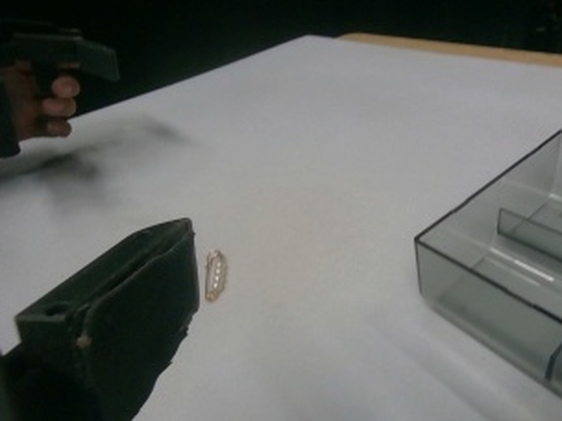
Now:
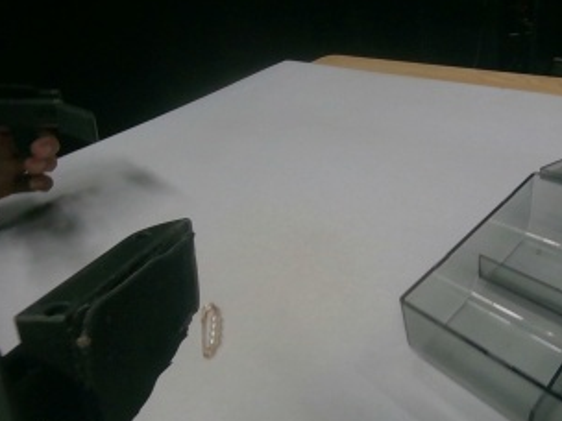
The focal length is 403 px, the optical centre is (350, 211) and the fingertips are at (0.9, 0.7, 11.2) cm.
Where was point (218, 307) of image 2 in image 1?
[223, 255]
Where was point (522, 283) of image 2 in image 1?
[546, 239]
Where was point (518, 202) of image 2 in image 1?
[543, 159]
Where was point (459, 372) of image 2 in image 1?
[475, 321]
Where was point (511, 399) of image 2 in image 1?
[527, 352]
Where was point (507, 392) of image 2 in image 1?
[522, 345]
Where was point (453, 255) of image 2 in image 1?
[475, 200]
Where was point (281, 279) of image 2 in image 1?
[290, 231]
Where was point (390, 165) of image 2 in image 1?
[410, 130]
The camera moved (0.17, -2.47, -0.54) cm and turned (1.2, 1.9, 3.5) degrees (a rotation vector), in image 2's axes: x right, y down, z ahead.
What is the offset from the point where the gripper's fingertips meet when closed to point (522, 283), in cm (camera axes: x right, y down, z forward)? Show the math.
Same point in image 1: (546, 239)
Lens distortion: small
Without the rotation = (546, 239) rotated by (-1.2, -1.9, -3.5) degrees = (532, 236)
Shift in y = 236 - 283 = -47 px
Pixels from centre = 236 - 211 = 25 px
Depth = (focal length · move down - pixels from centre · move ahead) / shift = (403 · (-2.47) - 25 · (-0.54)) / (-47) = (-995.41 - (-13.5)) / (-47) = -981.91 / (-47) = 20.9 cm
Right of the camera = (x - centre x) · depth / focal length = (522 - 350) · 20.9 / 403 = 8.9 cm
Down from the camera = (y - centre y) · depth / focal length = (283 - 211) · 20.9 / 403 = 3.7 cm
Offset = (right, down, depth) - fingertips = (8.9, 3.7, 20.9) - (0.9, 0.7, 11.2) = (8.0, 3.0, 9.7) cm
Would closing now pinch that exact spot? no
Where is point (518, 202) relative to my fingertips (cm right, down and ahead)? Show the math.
Same point in image 1: (543, 159)
Lens distortion: small
Without the rotation = (543, 159) rotated by (-1.2, -1.9, -3.5) degrees = (523, 157)
Shift in y = 157 - 202 = -45 px
Pixels from centre = 157 - 211 = -54 px
Depth = (focal length · move down - pixels from centre · move ahead) / shift = (403 · (-2.47) - (-54) · (-0.54)) / (-45) = (-995.41 - 29.16) / (-45) = -1024.57 / (-45) = 22.8 cm
Right of the camera = (x - centre x) · depth / focal length = (518 - 350) · 22.8 / 403 = 9.5 cm
Down from the camera = (y - centre y) · depth / focal length = (202 - 211) · 22.8 / 403 = -0.5 cm
Offset = (right, down, depth) - fingertips = (9.5, -0.5, 22.8) - (0.9, 0.7, 11.2) = (8.6, -1.2, 11.6) cm
Would closing now pinch that exact spot? no
